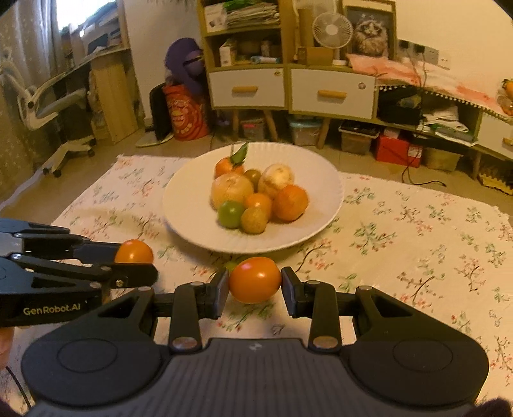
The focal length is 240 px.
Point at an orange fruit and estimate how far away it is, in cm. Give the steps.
Position in the image: (291, 200)
Opposite edges: (280, 219), (300, 187)
Size in pixels = sqrt((300 - 280)^2 + (219 - 187)^2) = 38 px
Real size ≈ 3.9 cm
Depth = focal length * real size / size in pixels = 240 * 3.9 / 38 = 24.6 cm
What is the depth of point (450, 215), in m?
0.25
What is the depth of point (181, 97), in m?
1.15
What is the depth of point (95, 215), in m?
0.31
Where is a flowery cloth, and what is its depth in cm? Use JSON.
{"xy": [437, 251], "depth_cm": 21.3}
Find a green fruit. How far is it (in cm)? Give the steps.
Position in the image: (230, 212)
Opposite edges: (226, 227), (233, 201)
Size in pixels = sqrt((233 - 226)^2 + (227 - 201)^2) = 27 px
Real size ≈ 2.8 cm
Depth = focal length * real size / size in pixels = 240 * 2.8 / 27 = 24.9 cm
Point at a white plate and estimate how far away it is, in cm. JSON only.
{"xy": [189, 213], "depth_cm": 26.3}
